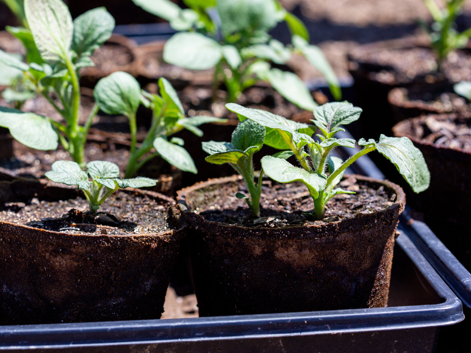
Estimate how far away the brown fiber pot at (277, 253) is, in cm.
91.7
